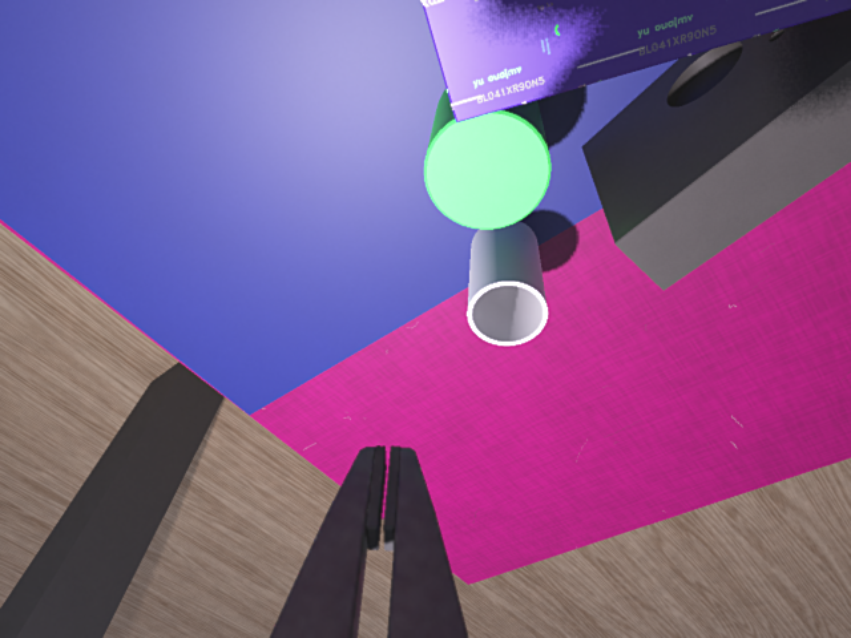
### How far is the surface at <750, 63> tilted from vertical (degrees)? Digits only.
0

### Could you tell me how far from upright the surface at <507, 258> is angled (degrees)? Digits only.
0

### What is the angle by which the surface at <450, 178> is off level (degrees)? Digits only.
0

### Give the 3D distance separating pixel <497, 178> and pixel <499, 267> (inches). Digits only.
2.5

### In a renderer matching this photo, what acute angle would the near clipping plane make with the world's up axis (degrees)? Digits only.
53

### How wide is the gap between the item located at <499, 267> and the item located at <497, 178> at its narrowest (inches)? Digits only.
1.3

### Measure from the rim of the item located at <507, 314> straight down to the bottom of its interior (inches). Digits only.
2.8

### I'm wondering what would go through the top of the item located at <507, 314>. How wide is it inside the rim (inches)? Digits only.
1.6

